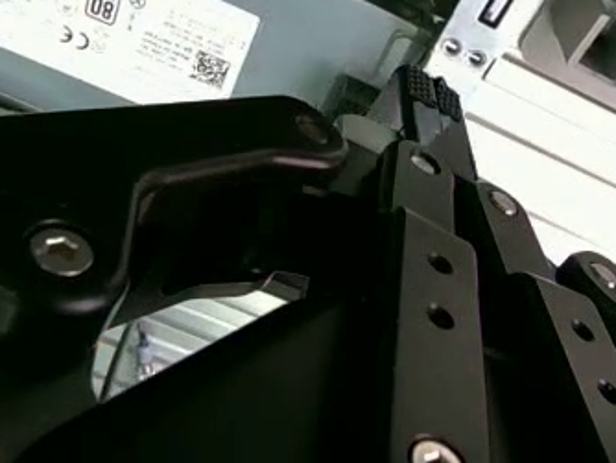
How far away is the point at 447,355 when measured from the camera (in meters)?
0.08

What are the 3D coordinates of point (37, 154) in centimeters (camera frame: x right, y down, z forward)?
(-3.0, -0.9, 8.5)

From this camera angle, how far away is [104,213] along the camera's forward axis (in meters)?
0.08

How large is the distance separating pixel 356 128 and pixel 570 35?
0.746 ft

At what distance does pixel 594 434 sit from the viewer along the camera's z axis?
0.08 metres

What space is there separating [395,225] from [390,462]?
0.135 feet

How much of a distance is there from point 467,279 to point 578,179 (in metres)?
0.34

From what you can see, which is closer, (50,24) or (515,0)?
(515,0)

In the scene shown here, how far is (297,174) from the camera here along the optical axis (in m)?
0.11

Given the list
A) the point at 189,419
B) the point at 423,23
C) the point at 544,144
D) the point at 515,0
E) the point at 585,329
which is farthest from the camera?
the point at 544,144

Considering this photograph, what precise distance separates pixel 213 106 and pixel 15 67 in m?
0.14

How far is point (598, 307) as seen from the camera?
0.11m

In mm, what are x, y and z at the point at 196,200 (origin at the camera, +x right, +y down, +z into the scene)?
(-15, -4, 98)

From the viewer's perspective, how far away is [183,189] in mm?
95

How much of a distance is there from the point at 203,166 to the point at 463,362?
0.04 m

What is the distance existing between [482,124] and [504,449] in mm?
330

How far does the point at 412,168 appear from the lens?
11.8 centimetres

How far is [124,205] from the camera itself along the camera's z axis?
3.29 inches

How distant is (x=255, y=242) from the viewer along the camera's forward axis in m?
0.11

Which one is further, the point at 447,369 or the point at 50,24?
the point at 50,24

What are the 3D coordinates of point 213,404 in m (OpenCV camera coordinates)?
(-0.009, 0.016, 0.073)

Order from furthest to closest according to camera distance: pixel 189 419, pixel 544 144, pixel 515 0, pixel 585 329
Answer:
pixel 544 144
pixel 515 0
pixel 585 329
pixel 189 419
